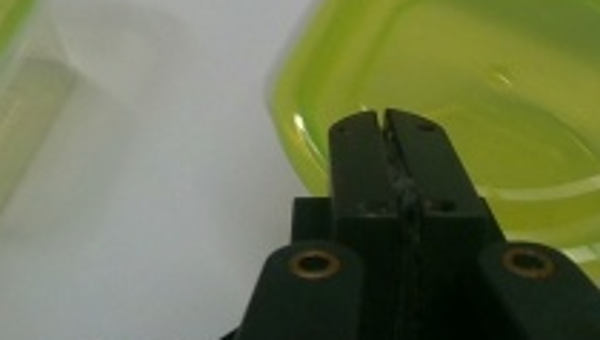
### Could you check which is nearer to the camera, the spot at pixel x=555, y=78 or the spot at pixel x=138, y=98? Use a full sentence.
From the camera's viewpoint, the closer of the spot at pixel x=555, y=78 and the spot at pixel x=138, y=98 is the spot at pixel x=555, y=78.

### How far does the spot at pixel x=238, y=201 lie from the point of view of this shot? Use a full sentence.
The z-distance from the camera to the spot at pixel x=238, y=201 is 0.215 meters.

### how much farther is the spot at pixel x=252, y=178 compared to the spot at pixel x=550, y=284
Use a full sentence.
Seen from the camera, the spot at pixel x=252, y=178 lies further off than the spot at pixel x=550, y=284 by about 0.149 meters.

